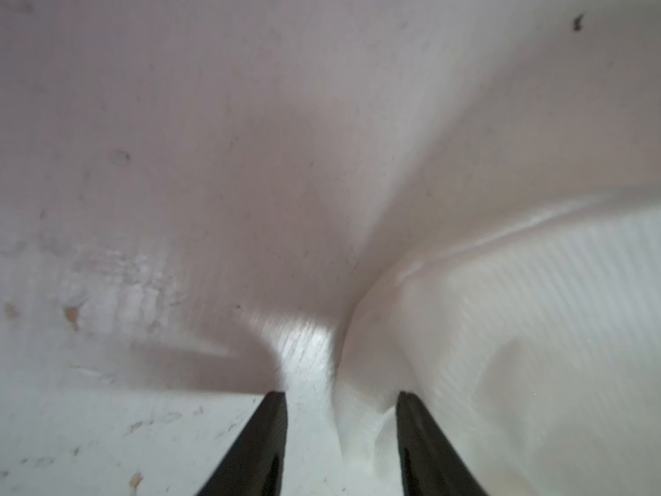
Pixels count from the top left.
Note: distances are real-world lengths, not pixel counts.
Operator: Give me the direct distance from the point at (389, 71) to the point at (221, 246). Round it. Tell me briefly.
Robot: Estimated: 6cm.
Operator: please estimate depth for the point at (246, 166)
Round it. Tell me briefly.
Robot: Somewhere near 7cm.
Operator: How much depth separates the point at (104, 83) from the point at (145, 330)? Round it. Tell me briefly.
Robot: Looks like 2cm.
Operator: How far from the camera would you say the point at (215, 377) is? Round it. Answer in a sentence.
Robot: It's roughly 10cm from the lens.
